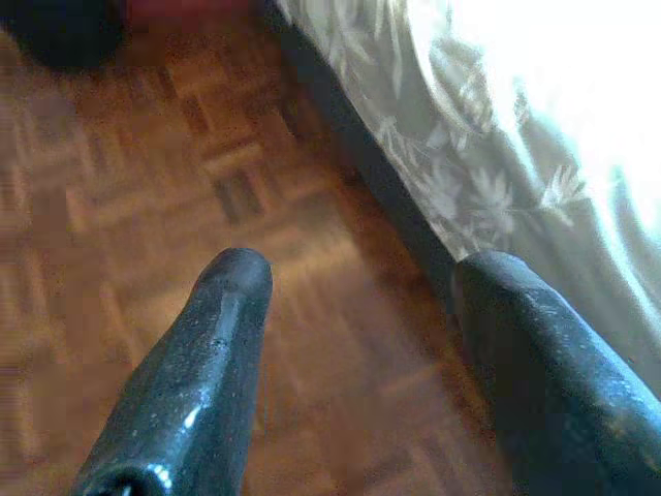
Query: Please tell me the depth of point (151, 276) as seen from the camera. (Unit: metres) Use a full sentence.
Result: In this image, the depth of point (151, 276) is roughly 0.854 m.
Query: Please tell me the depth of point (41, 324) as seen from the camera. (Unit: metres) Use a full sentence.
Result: In this image, the depth of point (41, 324) is roughly 0.832 m.
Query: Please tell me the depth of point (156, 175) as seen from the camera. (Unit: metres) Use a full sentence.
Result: In this image, the depth of point (156, 175) is roughly 0.952 m.
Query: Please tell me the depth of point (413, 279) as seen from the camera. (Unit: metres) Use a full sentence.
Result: In this image, the depth of point (413, 279) is roughly 0.830 m.
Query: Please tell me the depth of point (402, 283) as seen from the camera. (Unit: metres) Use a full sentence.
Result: In this image, the depth of point (402, 283) is roughly 0.827 m.
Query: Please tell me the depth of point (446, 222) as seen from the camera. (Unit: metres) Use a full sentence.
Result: In this image, the depth of point (446, 222) is roughly 0.578 m.
